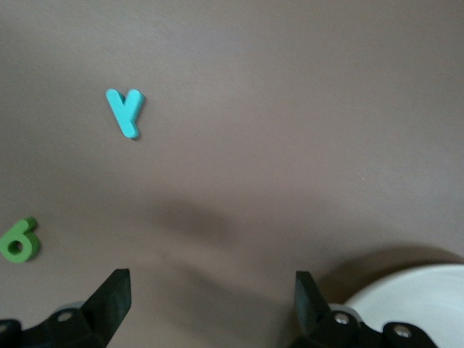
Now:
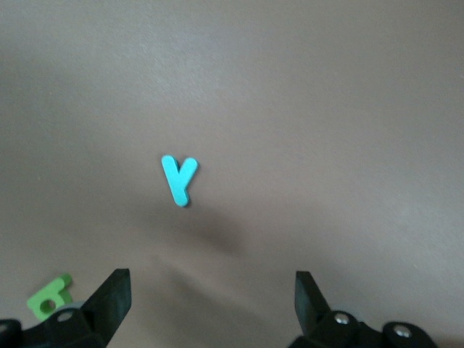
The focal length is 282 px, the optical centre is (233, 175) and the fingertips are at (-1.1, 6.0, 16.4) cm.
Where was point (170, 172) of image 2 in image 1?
[116, 105]
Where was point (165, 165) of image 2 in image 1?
[110, 99]
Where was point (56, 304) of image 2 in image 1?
[24, 246]
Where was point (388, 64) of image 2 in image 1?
out of view
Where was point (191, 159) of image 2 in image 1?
[135, 90]
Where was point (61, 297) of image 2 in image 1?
[27, 238]
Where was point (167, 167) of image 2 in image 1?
[112, 100]
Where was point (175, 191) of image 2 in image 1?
[122, 123]
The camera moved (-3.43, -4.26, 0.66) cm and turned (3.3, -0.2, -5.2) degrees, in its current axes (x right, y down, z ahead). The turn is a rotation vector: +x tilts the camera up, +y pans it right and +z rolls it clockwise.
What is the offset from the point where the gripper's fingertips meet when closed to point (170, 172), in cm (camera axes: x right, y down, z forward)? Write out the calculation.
Match in image 1: (116, 105)
Lens distortion: small
Corrected for the turn = (116, 105) rotated by (-3.3, 0.2, 5.2) degrees = (125, 112)
Shift in y = 112 - 172 = -60 px
Pixels from centre = 112 - 175 = -63 px
Depth = (focal length × move down - pixels from centre × move ahead) / shift = (282 × (-4.26) - (-63) × 0.66) / (-60) = (-1201.32 - (-41.58)) / (-60) = -1159.74 / (-60) = 19.3 cm
Right of the camera = (x - centre x) × depth / focal length = (170 - 233) × 19.3 / 282 = -4.3 cm
Down from the camera = (y - centre y) × depth / focal length = (172 - 175) × 19.3 / 282 = -0.2 cm
Offset = (right, down, depth) - fingertips = (-4.3, -0.2, 19.3) - (-1.1, 6.0, 16.4) = (-3.2, -6.2, 2.9) cm
Between the fingers? no
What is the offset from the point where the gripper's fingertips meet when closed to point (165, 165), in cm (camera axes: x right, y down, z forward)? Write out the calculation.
Match in image 1: (110, 99)
Lens distortion: small
Corrected for the turn = (110, 99) rotated by (-3.3, 0.2, 5.2) degrees = (120, 106)
Shift in y = 106 - 165 = -59 px
Pixels from centre = 106 - 175 = -69 px
Depth = (focal length × move down - pixels from centre × move ahead) / shift = (282 × (-4.26) - (-69) × 0.66) / (-59) = (-1201.32 - (-45.54)) / (-59) = -1155.78 / (-59) = 19.6 cm
Right of the camera = (x - centre x) × depth / focal length = (165 - 233) × 19.6 / 282 = -4.7 cm
Down from the camera = (y - centre y) × depth / focal length = (165 - 175) × 19.6 / 282 = -0.7 cm
Offset = (right, down, depth) - fingertips = (-4.7, -0.7, 19.6) - (-1.1, 6.0, 16.4) = (-3.6, -6.7, 3.2) cm
Between the fingers? no
